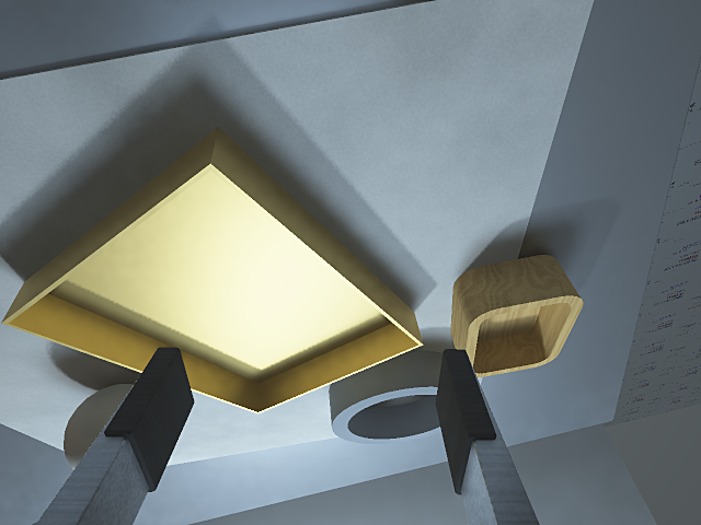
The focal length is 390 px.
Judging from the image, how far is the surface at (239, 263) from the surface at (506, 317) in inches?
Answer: 6 in
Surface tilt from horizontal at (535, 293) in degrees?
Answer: 90 degrees
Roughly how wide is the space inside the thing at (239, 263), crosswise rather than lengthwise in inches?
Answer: 4 in
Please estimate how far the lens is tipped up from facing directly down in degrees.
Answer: 48 degrees
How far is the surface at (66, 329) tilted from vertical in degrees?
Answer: 0 degrees
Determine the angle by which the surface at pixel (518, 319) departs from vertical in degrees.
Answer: 90 degrees
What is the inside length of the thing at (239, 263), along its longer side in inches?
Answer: 5 in
